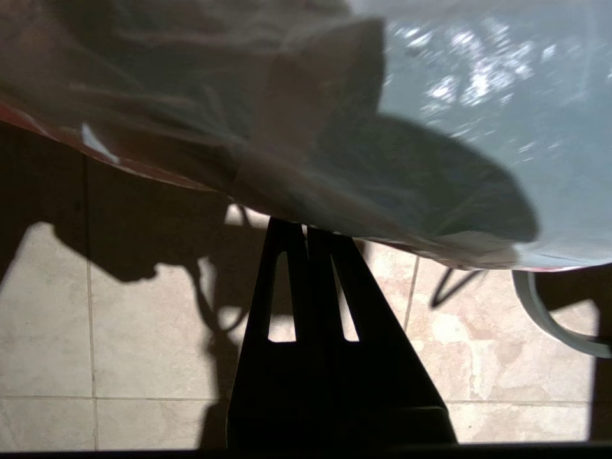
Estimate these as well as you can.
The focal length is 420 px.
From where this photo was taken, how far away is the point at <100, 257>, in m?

About 0.352 meters.

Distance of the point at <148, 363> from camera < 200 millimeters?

No.

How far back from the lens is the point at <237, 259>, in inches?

About 14.8 inches.

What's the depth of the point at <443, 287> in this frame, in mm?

About 424 millimeters.

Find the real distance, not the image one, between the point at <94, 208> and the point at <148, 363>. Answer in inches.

About 6.3 inches.

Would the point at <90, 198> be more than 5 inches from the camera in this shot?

Yes.

